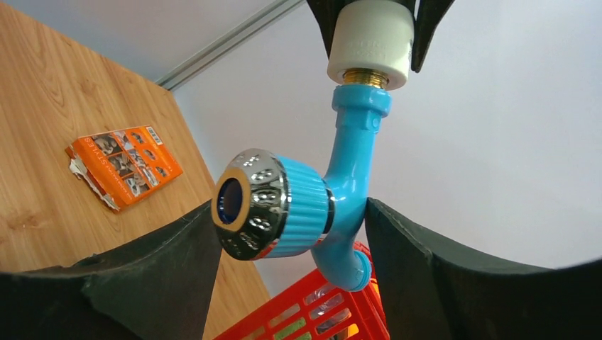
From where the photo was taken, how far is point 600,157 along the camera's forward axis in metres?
0.578

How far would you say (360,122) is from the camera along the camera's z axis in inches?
5.08

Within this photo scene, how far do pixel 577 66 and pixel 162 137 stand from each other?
83.2 centimetres

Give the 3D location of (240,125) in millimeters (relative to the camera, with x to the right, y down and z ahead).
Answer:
(-139, -105, 737)

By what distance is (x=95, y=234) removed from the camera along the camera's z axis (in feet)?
1.118

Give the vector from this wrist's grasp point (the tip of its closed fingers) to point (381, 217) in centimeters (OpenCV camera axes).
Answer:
(3.9, 0.2, -2.7)

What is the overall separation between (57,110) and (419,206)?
637 mm

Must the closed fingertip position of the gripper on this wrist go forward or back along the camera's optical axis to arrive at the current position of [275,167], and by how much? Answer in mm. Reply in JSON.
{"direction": "back", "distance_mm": 49}

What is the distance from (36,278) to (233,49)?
0.790m

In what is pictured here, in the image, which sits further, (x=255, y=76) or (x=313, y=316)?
(x=255, y=76)

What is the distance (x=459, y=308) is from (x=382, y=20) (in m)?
0.109

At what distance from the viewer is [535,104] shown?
2.000 feet

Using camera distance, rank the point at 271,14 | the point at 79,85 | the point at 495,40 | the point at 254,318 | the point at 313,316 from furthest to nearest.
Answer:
1. the point at 271,14
2. the point at 495,40
3. the point at 79,85
4. the point at 254,318
5. the point at 313,316

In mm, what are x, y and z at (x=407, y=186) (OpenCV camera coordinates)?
(233, 39, 648)

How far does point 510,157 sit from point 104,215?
71.3cm

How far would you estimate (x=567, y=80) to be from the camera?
0.601 meters

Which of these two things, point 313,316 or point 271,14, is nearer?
point 313,316

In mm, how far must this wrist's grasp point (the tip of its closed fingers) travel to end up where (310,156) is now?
549

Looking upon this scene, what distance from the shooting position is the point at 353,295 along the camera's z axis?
29.9 cm

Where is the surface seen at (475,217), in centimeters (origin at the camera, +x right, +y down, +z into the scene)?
(36.3, 10.0, 61.6)

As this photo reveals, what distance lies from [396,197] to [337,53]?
0.564 m

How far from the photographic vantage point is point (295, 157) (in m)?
0.702

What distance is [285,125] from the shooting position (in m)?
0.714

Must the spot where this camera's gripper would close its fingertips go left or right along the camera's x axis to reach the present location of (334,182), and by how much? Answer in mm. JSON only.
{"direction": "right", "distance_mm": 21}

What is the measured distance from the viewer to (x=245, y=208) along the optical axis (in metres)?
0.094

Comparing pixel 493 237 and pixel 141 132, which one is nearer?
pixel 141 132

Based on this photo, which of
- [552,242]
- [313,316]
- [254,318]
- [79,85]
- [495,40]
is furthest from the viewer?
[495,40]
